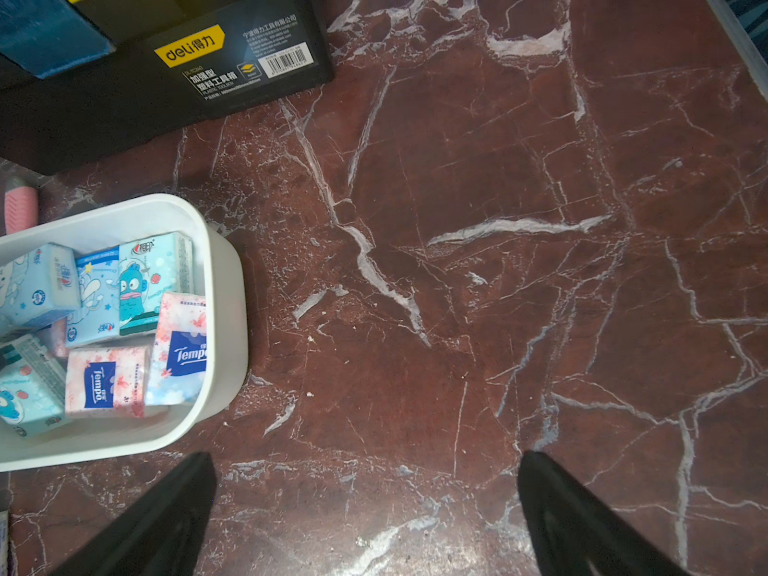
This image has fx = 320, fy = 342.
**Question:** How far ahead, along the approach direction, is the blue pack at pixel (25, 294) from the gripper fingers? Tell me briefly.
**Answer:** The blue pack at pixel (25, 294): 6.2 inches.

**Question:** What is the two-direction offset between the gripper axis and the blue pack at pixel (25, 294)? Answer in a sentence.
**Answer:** Aligning the claw with the blue pack at pixel (25, 294) in the end effector's frame takes 10.5 inches to the left and 1.3 inches down.

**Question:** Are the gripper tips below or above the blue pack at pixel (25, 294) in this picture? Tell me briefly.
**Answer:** In the picture, the gripper tips are below the blue pack at pixel (25, 294).

